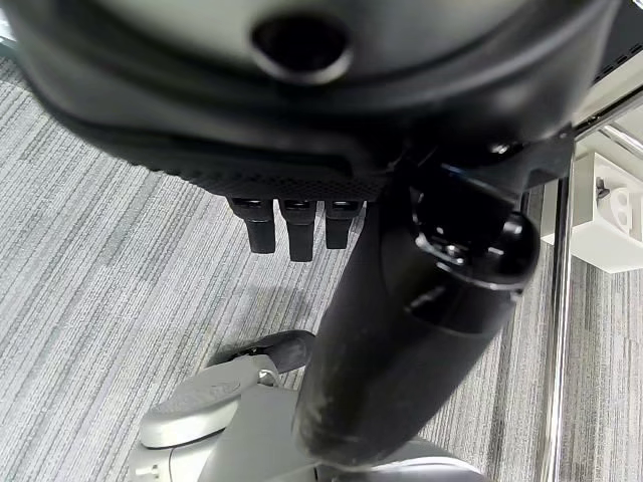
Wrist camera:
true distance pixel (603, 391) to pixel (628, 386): 11.3 centimetres
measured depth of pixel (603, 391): 81.5 centimetres
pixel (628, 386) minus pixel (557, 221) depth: 19.5 centimetres
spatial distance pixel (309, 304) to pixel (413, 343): 56.5 centimetres
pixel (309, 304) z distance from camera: 61.6 centimetres
